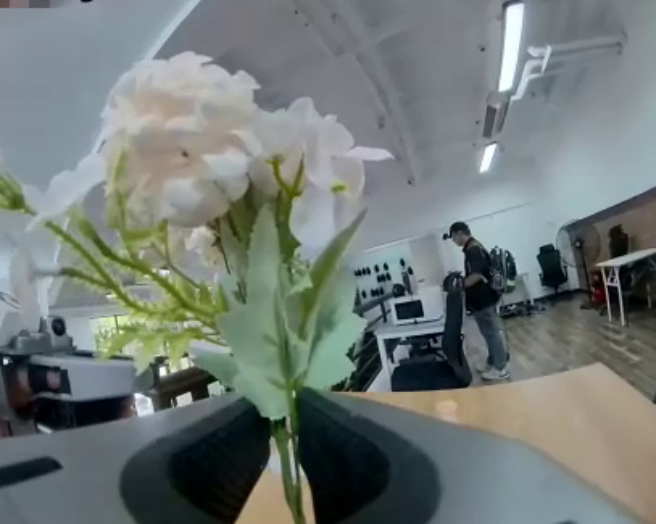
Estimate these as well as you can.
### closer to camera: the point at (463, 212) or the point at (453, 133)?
point at (453, 133)

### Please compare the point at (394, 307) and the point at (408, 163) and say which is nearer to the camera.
point at (394, 307)

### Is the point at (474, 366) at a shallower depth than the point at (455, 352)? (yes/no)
No

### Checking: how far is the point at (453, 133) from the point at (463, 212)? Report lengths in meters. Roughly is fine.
2.0

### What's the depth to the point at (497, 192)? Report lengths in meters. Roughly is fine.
4.9

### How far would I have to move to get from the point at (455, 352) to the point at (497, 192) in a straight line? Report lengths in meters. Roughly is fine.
4.9

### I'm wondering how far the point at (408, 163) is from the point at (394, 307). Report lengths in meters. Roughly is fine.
3.5

